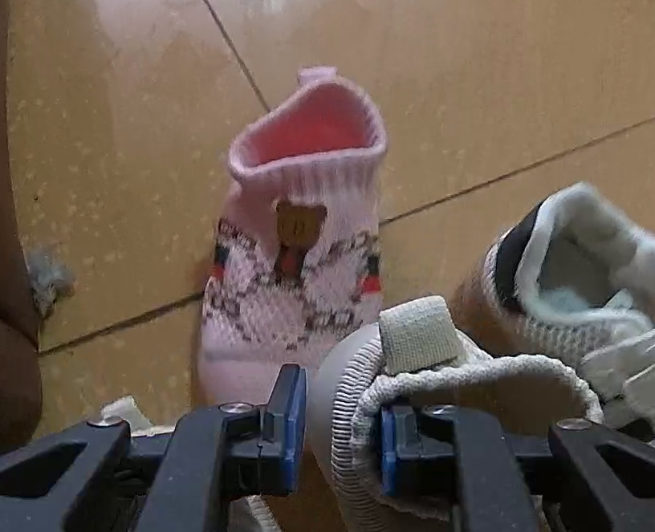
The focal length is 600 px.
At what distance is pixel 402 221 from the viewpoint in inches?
10.56

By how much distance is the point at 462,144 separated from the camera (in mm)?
293

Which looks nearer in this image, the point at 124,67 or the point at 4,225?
the point at 4,225

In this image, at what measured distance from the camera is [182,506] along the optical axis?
71mm

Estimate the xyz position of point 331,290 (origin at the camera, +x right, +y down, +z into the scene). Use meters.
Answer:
(0.001, 0.008, 0.202)

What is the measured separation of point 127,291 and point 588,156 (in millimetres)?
238

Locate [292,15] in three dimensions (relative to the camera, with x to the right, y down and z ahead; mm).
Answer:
(-22, -157, 352)

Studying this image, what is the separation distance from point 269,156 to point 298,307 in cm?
5.7

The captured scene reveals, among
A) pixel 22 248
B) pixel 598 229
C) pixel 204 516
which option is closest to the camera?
pixel 204 516

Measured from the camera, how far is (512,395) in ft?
0.437

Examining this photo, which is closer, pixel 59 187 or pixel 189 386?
pixel 189 386

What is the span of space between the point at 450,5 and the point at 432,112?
10.7 centimetres

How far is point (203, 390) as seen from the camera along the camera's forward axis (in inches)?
8.32

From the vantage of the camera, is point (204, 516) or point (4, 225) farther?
point (4, 225)

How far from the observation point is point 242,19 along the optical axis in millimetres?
349

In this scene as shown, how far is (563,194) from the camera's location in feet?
0.645

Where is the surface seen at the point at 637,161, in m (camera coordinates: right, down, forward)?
(0.168, -0.055, 0.289)

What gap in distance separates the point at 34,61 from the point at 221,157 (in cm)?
16.4

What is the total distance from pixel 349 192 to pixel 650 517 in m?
0.154

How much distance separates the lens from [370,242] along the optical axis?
0.210 metres

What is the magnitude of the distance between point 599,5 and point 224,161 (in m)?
0.293

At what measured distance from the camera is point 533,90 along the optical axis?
316mm

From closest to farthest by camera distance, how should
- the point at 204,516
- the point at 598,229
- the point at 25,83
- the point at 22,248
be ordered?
the point at 204,516 < the point at 598,229 < the point at 22,248 < the point at 25,83
